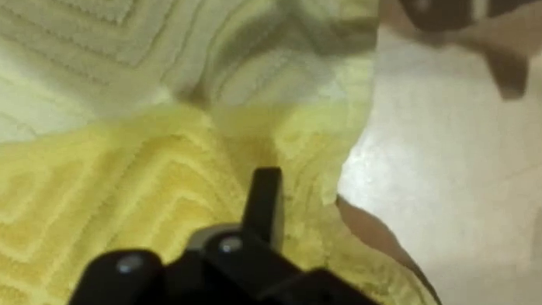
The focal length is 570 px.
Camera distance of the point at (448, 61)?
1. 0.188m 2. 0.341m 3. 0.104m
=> 1
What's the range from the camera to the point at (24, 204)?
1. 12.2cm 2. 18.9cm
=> 2
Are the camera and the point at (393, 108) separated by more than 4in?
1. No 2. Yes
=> 2
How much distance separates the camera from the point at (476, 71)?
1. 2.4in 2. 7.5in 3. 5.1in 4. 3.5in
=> 2
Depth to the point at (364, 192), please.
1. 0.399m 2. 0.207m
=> 2
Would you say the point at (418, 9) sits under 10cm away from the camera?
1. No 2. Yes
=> 1
